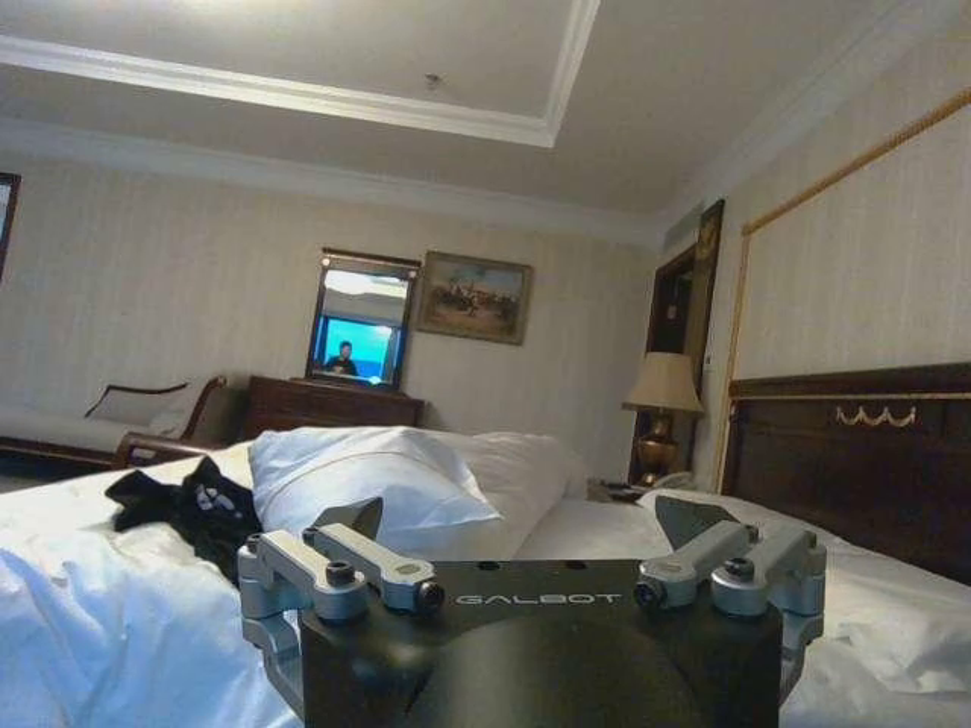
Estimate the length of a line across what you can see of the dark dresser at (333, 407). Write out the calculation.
True span ≈ 113.1 cm
Edges: (248, 407), (422, 407)
Span in the image = 422 - 248 = 174 px
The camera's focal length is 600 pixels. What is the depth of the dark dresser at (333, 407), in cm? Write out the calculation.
Distance = focal length · true span / span in the image = 600 · 113.1 / 174 = 390.0 cm
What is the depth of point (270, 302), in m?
4.368
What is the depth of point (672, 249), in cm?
415.1
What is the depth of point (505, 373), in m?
4.397
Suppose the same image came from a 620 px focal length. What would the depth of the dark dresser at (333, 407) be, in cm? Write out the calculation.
Distance = focal length · true span / span in the image = 620 · 113.1 / 174 = 403.0 cm
